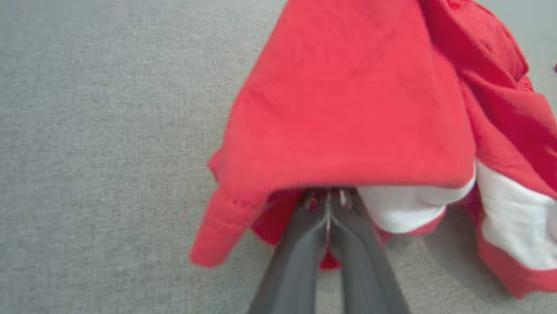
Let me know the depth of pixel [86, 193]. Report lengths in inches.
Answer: Roughly 6 inches from the viewpoint.
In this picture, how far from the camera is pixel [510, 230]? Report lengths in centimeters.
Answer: Roughly 12 centimeters.
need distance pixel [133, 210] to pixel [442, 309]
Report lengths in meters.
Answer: Close to 0.17 meters.
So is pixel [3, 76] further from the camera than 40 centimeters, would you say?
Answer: no
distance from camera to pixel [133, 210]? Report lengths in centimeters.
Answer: The camera is 16 centimeters from pixel [133, 210].
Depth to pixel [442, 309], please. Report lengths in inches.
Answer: 6 inches.
